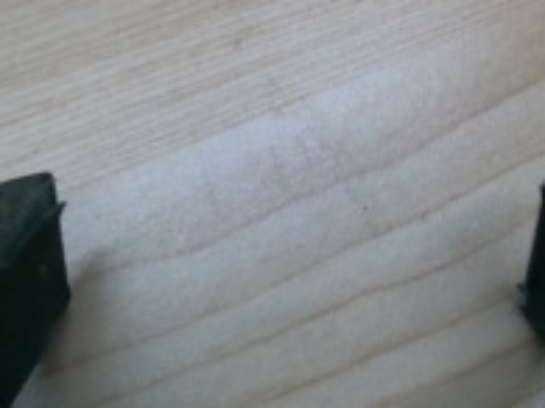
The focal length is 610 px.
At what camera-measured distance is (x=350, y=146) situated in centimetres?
11.4

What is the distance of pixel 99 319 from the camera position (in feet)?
0.32

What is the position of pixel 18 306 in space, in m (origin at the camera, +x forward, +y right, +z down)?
(0.075, -0.032, 0.013)

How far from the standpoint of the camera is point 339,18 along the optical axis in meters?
0.13

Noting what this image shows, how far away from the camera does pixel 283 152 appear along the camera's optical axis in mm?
113

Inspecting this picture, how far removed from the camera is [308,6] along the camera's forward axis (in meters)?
0.13

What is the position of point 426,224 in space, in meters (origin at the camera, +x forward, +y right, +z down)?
(0.107, 0.027, 0.004)

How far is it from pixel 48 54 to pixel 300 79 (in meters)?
0.05

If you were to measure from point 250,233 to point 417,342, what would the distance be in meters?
0.03

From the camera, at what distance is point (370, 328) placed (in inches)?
3.90

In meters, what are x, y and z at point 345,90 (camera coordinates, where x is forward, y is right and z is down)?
(0.119, 0.014, -0.022)

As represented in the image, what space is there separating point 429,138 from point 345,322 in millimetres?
39

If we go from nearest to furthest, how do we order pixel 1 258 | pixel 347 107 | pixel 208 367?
pixel 1 258 → pixel 208 367 → pixel 347 107

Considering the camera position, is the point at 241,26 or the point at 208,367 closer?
the point at 208,367

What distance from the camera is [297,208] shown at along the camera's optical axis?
0.11 m

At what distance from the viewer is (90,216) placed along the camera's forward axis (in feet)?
0.35

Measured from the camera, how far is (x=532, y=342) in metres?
0.10

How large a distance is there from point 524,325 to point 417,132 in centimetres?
3.9

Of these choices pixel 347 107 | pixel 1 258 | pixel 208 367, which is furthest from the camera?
pixel 347 107

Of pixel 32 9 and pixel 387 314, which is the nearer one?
pixel 387 314

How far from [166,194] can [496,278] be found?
0.06m

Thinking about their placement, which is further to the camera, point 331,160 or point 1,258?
point 331,160
